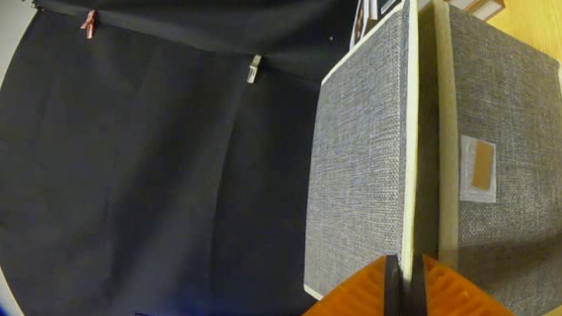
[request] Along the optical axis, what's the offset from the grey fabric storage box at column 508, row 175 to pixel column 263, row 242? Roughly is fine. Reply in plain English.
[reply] 90 cm, approximately.
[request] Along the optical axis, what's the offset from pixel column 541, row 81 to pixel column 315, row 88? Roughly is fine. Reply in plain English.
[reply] 93 cm, approximately.
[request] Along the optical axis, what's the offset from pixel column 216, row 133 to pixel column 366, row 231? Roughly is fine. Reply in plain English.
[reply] -89 cm, approximately.
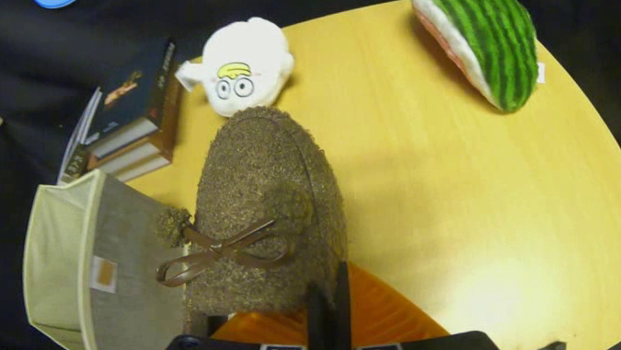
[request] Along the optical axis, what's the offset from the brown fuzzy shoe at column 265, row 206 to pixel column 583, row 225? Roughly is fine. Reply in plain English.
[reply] 11 cm, approximately.
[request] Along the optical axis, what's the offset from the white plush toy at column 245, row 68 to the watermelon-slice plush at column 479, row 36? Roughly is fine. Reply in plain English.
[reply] -13 cm, approximately.
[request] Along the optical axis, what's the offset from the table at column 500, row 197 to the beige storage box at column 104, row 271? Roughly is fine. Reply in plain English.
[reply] -5 cm, approximately.
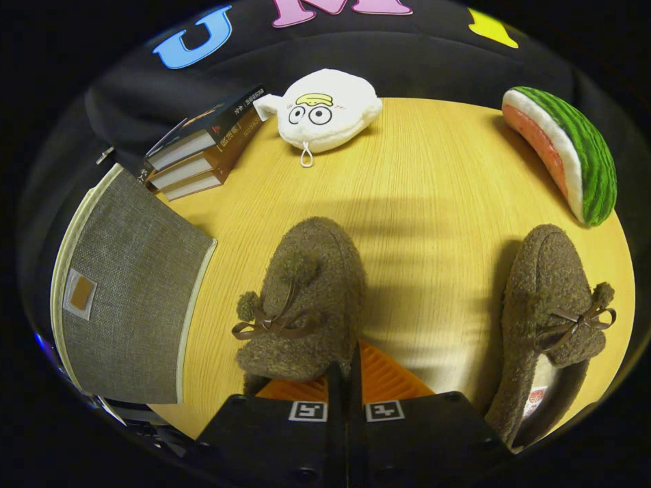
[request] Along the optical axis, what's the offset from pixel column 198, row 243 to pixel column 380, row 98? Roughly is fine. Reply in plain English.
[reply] 17 cm, approximately.
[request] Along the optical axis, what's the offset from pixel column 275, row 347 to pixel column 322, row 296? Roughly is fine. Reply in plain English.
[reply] 2 cm, approximately.
